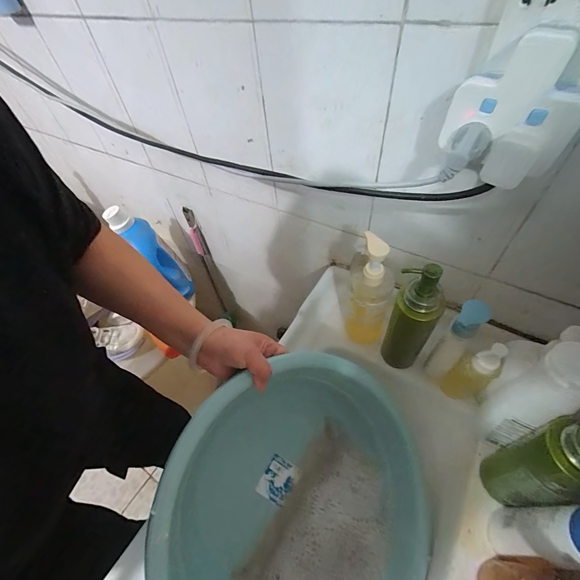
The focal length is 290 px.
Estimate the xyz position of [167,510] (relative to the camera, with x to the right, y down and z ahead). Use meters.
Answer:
(-0.124, 0.224, 0.299)

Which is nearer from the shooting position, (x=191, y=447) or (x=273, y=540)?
(x=191, y=447)

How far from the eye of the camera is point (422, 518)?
428 mm

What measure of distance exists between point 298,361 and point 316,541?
0.860 feet

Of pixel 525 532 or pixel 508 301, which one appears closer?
pixel 525 532

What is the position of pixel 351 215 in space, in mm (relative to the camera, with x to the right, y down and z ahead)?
(112, -135, 533)

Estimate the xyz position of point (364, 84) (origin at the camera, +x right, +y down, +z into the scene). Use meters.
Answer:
(0.095, -0.262, 0.375)

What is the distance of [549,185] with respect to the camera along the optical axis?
0.341 m

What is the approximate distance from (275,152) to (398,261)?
0.293m

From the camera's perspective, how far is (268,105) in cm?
47.2

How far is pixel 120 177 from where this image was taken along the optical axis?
92.0 centimetres

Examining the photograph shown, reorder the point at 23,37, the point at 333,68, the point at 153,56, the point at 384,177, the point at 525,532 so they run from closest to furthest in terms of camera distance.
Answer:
the point at 525,532 < the point at 333,68 < the point at 384,177 < the point at 153,56 < the point at 23,37

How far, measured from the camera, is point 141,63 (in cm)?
55.8

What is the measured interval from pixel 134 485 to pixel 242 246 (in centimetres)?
100.4

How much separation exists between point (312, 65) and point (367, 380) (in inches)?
17.50

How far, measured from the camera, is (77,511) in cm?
55.4

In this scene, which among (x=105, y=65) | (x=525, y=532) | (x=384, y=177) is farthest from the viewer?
(x=105, y=65)

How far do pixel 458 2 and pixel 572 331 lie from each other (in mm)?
357

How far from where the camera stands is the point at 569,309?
16.56 inches

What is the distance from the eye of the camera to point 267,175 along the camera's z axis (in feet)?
1.523

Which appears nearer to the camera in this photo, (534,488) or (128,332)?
(534,488)

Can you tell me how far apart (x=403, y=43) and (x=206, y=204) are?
550 millimetres

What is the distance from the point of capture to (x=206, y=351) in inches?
14.22
